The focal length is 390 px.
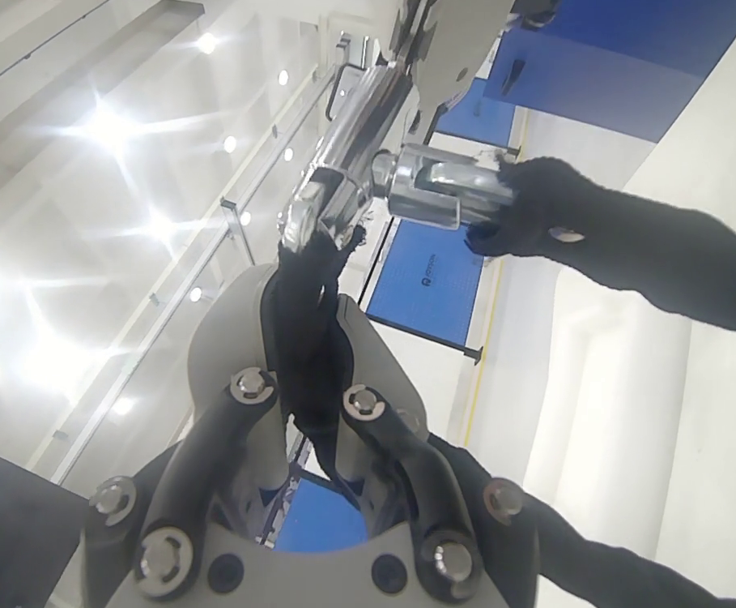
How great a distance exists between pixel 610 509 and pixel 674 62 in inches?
36.28

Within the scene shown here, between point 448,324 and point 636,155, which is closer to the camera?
point 636,155

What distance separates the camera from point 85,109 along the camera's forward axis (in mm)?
3408

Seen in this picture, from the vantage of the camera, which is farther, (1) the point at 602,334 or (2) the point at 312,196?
(1) the point at 602,334

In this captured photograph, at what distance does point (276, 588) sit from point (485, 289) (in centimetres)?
412.2

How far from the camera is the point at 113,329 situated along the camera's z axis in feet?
12.500

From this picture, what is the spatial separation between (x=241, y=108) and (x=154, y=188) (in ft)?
5.851

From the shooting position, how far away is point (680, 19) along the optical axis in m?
0.784

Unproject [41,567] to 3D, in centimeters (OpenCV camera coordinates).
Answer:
(-244.4, 200.1, 246.7)

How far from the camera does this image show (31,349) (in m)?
3.162

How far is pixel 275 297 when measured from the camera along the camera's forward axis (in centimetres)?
10.9

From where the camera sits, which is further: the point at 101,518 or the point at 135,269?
the point at 135,269

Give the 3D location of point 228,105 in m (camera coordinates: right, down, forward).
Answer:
(-1.808, -2.602, 4.844)

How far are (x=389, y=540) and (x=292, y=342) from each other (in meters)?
0.059

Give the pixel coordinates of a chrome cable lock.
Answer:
[352,139]

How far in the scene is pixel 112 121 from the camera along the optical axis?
11.909ft

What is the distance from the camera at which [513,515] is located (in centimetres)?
7.4

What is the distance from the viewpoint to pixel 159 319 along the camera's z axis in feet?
13.490
